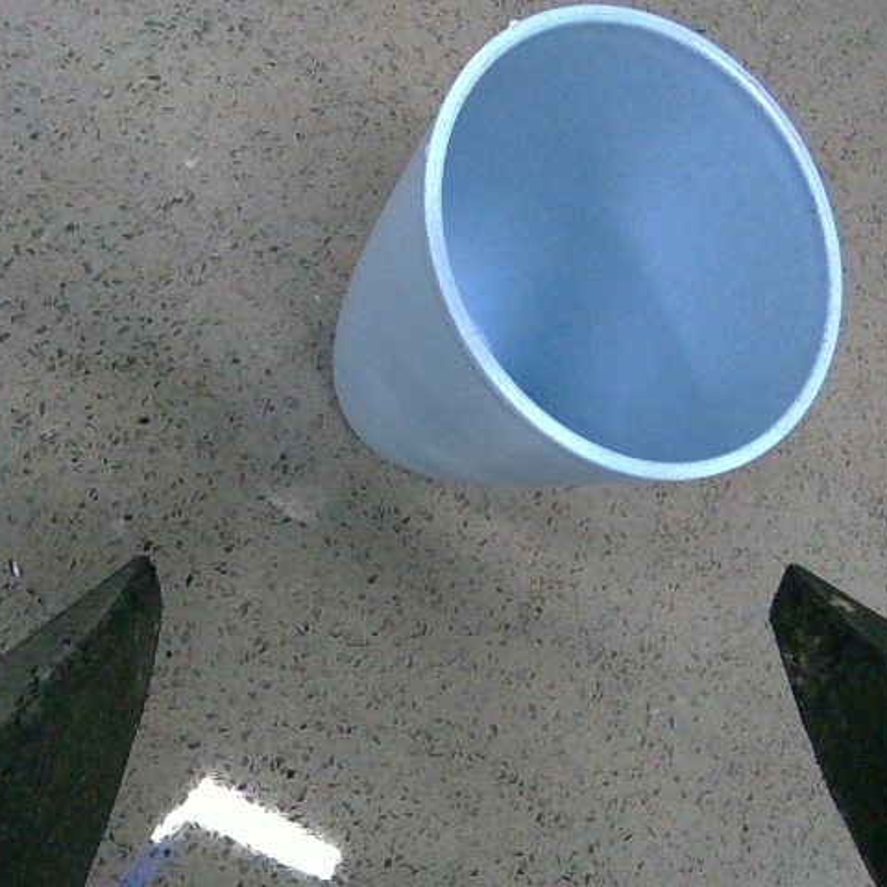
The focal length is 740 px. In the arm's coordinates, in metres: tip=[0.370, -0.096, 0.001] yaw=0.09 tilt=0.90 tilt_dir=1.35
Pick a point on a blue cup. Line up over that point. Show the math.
Blue cup: at (636, 243)
Spot straight below the gripper: (279, 646)
Gap right in the picture ≈ 0.055 m
Gap up in the picture ≈ 0.085 m
Picture right, in the arm's axes = (cos(yaw), sin(yaw)) = (cos(0.09), sin(0.09)) = (0.996, 0.090)
Picture up, in the arm's axes = (-sin(yaw), cos(yaw)) = (-0.090, 0.996)
Move = gap right · picture right + gap up · picture up = 0.055 · (0.996, 0.090) + 0.085 · (-0.090, 0.996) = (0.047, 0.090) m
Target = tip + move = (0.370, -0.096) + (0.047, 0.090) = (0.417, -0.006) m
Distance to move = √(0.047² + 0.090²) = 0.102 m
Lined up before moving (within 0.02 m)? 0.102 ≥ 0.02, so no
